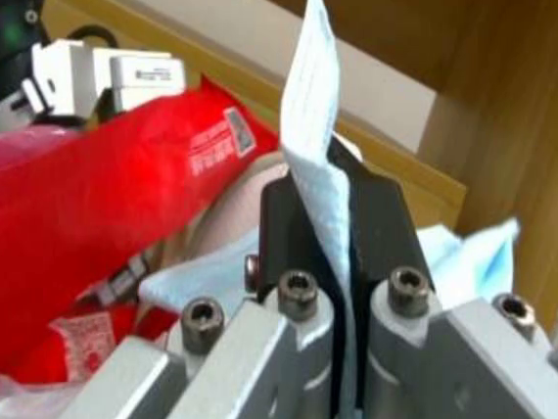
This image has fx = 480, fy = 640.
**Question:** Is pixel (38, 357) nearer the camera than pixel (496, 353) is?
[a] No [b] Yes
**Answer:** [a] No

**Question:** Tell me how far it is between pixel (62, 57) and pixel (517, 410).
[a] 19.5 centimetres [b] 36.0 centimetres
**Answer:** [a] 19.5 centimetres

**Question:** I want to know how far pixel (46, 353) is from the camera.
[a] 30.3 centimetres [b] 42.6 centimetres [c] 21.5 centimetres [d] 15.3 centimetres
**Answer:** [d] 15.3 centimetres

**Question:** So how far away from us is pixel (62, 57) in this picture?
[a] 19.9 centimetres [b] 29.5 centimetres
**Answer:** [a] 19.9 centimetres

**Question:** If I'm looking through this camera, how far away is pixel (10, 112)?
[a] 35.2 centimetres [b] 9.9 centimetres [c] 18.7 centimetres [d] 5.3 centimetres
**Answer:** [c] 18.7 centimetres

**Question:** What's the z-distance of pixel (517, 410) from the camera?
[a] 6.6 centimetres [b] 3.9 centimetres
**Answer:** [a] 6.6 centimetres

